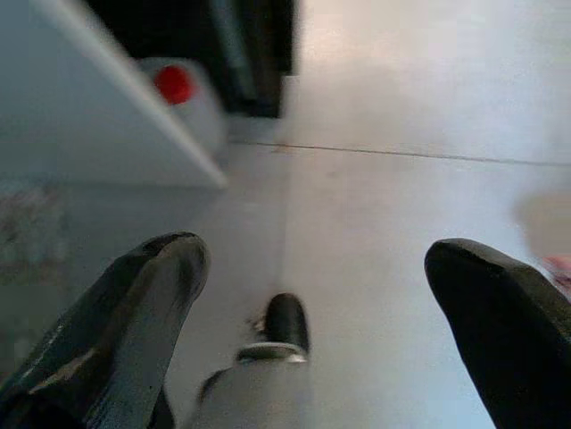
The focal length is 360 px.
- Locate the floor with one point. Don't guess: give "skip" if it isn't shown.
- (401,206)
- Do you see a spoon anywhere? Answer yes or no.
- no
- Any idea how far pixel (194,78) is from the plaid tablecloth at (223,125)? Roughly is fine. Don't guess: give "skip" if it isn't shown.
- skip
